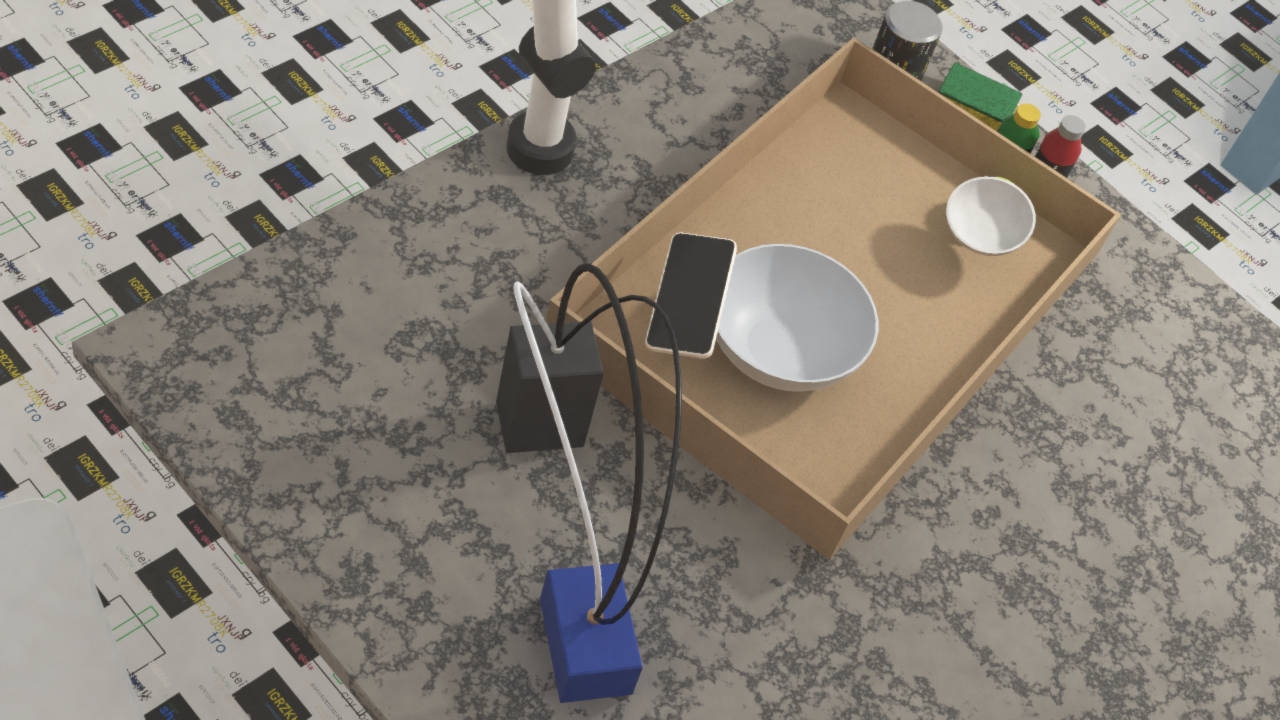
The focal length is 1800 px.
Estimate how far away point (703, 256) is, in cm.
199.7
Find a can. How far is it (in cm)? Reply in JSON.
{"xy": [909, 36], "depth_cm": 223.3}
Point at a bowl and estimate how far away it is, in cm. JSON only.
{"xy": [990, 216], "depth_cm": 214.7}
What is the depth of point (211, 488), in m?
1.816
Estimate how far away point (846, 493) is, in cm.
194.4
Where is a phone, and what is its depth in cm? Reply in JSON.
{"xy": [692, 294], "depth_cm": 197.3}
